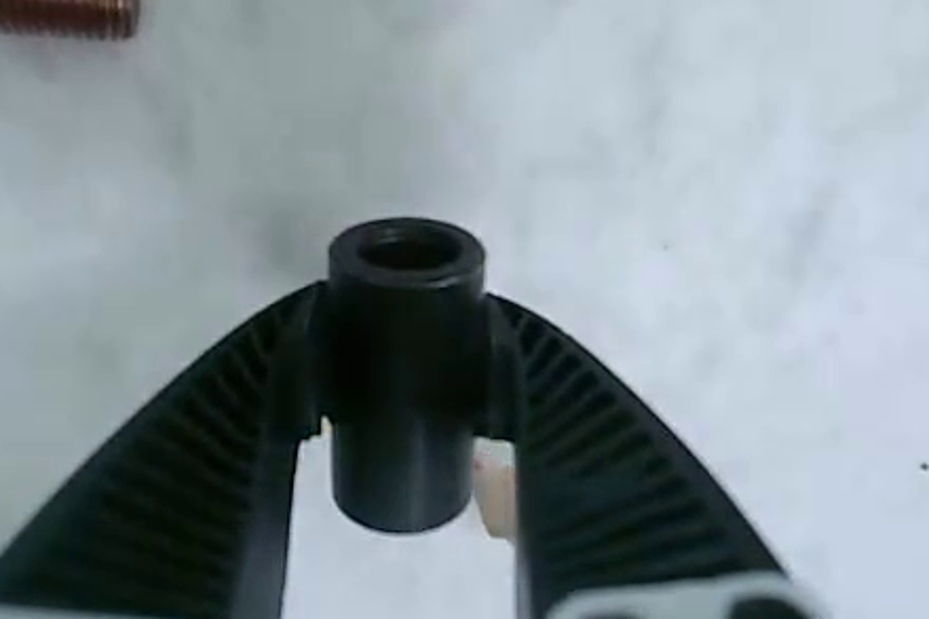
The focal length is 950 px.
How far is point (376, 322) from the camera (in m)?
0.118
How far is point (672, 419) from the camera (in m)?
0.165
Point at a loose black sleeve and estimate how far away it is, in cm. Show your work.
Position in the image: (404, 402)
Edges: (397, 218), (412, 532)
Size in the image = sqrt((412 - 397)^2 + (532 - 218)^2) = 314 px
Physical size ≈ 4.3 cm
Depth = focal length * physical size / size in the image = 950 * 4.3 / 314 = 13.0 cm
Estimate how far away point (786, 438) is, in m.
0.169
